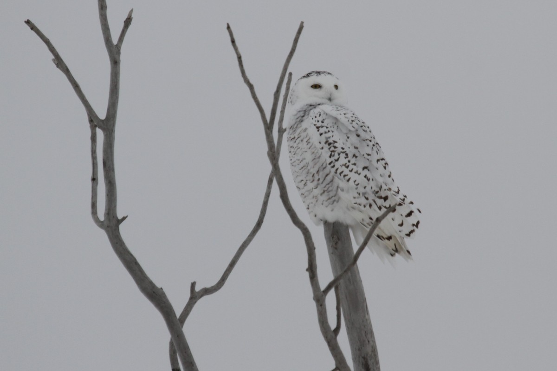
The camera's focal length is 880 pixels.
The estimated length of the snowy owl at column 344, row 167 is 2 feet.
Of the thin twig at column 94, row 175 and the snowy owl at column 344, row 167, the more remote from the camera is the snowy owl.
